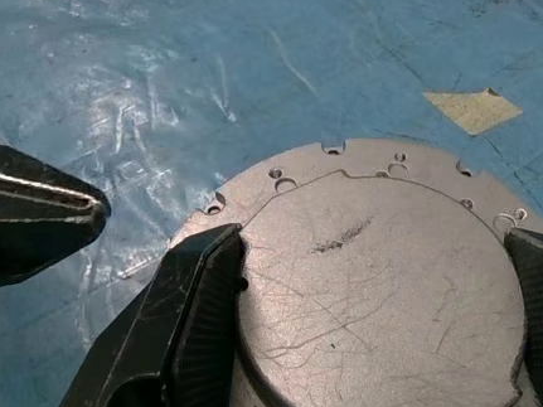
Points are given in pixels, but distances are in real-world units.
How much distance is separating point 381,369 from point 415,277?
0.02m

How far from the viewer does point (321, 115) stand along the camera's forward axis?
0.603 feet

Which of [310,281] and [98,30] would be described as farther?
[98,30]

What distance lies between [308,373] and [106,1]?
0.21 m

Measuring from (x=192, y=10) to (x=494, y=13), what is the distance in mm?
138

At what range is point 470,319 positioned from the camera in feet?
0.28

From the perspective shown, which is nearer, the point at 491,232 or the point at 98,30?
the point at 491,232

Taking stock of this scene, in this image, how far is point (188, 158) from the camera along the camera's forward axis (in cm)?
17.6

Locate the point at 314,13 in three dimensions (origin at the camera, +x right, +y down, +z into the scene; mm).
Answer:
(19, -86, 220)

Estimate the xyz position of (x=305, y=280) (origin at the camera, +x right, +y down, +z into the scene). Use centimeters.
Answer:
(0.7, 1.5, 9.4)

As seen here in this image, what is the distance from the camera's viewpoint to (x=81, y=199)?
0.09 metres

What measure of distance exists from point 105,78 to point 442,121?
13.3cm

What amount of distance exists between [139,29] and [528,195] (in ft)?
0.57

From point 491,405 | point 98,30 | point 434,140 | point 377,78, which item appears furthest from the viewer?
point 98,30

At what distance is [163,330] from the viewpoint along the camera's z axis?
0.07 m

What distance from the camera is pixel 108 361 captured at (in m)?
0.07

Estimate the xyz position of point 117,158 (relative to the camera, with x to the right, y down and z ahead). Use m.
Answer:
(-0.054, -0.016, 0.178)

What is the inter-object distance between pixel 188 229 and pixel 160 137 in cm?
8.2

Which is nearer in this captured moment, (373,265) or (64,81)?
(373,265)

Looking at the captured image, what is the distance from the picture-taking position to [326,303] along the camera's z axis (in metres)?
0.09

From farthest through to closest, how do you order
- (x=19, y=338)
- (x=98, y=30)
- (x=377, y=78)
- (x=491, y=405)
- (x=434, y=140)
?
(x=98, y=30)
(x=377, y=78)
(x=434, y=140)
(x=19, y=338)
(x=491, y=405)

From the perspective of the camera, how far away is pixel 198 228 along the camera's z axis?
108 mm

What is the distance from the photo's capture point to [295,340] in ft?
0.28
